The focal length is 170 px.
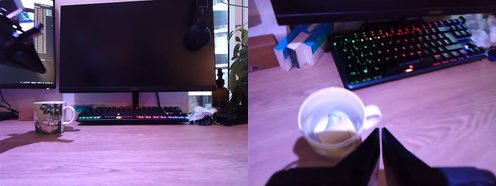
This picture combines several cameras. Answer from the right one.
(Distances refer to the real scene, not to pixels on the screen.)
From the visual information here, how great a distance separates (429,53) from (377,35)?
11.7 centimetres

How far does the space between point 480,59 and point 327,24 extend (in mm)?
370

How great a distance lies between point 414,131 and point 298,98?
0.697ft

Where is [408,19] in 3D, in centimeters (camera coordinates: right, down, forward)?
(8.7, -18.4, 42.8)

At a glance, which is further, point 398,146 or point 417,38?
point 417,38

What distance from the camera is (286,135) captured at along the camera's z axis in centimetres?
27.0

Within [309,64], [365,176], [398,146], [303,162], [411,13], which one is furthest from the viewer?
[309,64]

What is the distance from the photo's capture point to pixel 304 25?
34.4 cm

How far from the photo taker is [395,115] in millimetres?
320

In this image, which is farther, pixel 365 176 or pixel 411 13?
pixel 411 13

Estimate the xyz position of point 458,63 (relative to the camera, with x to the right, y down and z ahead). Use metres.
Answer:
(0.195, -0.072, 0.403)

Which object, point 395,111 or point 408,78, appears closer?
point 395,111

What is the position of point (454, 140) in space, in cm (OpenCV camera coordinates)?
(14.4, 8.2, 30.9)

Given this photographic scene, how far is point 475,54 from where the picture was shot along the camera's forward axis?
16.26 inches

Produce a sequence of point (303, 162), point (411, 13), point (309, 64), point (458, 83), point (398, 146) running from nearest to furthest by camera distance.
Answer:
point (398, 146) → point (303, 162) → point (411, 13) → point (309, 64) → point (458, 83)

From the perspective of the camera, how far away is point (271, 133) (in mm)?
268

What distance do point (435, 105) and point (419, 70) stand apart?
0.082 metres

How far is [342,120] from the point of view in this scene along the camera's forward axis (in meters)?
0.245

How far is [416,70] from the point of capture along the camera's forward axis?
1.200 ft

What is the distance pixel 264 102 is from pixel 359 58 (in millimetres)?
183

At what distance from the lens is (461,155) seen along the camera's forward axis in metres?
0.296

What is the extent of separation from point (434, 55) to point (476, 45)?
132 millimetres

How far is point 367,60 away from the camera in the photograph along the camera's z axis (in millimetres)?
336
